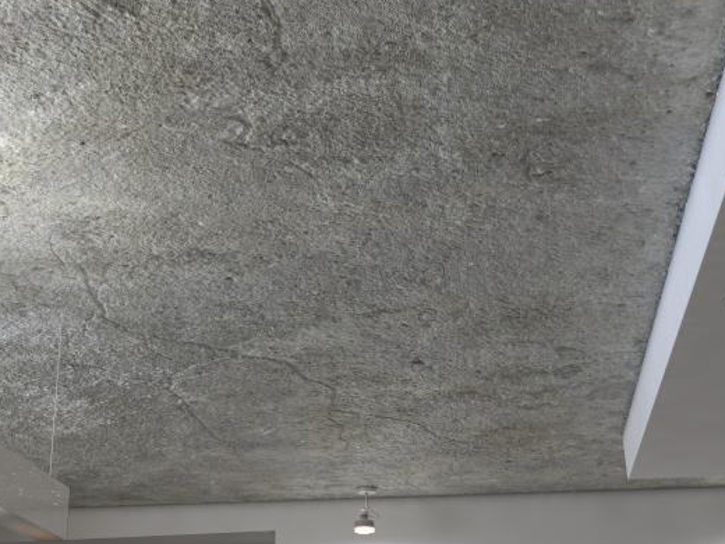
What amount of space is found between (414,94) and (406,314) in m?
1.05

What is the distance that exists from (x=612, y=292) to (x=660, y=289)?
0.33 feet

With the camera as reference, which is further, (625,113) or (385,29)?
(625,113)

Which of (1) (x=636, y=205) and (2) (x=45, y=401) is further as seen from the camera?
(2) (x=45, y=401)

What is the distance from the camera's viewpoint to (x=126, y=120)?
79.3 inches

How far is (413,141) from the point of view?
2120mm

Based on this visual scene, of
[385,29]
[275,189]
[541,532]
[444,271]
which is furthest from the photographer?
[541,532]

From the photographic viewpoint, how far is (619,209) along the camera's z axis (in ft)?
7.93

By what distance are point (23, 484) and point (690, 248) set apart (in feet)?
4.52

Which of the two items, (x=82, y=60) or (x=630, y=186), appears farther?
(x=630, y=186)

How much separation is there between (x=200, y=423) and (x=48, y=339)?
2.93 feet

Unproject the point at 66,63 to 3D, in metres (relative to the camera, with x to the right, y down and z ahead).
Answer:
(-0.45, -0.32, 1.84)

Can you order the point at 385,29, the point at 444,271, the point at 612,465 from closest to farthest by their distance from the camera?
1. the point at 385,29
2. the point at 444,271
3. the point at 612,465

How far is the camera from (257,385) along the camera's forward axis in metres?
3.48

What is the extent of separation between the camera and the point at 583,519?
4.84 metres

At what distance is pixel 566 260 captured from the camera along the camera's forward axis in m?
2.65

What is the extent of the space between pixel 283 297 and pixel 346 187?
1.97ft

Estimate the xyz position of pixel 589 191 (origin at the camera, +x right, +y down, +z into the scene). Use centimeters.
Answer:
(42, -15, 234)

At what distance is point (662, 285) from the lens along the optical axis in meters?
2.81

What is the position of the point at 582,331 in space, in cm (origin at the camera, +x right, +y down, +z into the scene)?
(53, 14, 310)

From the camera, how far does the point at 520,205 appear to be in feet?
7.82

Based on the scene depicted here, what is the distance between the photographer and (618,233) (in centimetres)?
253

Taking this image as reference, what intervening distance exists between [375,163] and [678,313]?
81cm
